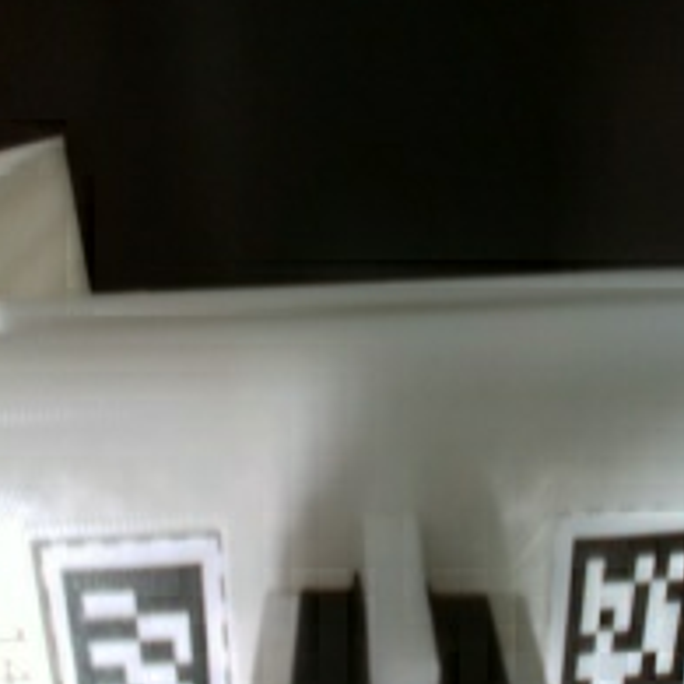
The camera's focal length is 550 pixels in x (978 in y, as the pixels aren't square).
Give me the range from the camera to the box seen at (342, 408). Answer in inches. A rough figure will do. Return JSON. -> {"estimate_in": 3}
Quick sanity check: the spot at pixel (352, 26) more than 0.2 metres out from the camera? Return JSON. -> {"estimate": false}
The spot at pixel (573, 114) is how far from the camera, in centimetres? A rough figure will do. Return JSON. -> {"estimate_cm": 12}
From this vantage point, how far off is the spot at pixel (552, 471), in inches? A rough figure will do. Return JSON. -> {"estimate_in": 3}
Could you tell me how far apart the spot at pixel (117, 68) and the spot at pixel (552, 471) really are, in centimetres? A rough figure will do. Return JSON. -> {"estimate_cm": 10}
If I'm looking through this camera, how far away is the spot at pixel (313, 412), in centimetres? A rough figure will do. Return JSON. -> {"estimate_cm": 7}
